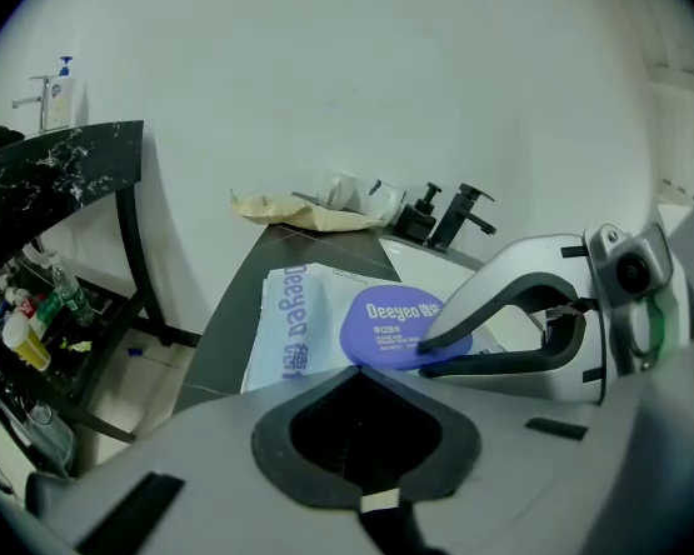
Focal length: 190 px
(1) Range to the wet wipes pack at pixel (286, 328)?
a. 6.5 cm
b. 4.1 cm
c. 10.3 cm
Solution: c
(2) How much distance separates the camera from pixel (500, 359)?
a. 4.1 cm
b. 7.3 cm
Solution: b
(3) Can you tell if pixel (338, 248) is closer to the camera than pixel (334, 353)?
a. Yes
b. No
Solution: b
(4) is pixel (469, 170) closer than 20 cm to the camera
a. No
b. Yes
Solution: a
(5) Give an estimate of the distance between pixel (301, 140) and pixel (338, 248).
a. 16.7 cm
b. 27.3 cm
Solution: b
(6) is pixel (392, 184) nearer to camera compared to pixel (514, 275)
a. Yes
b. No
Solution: b
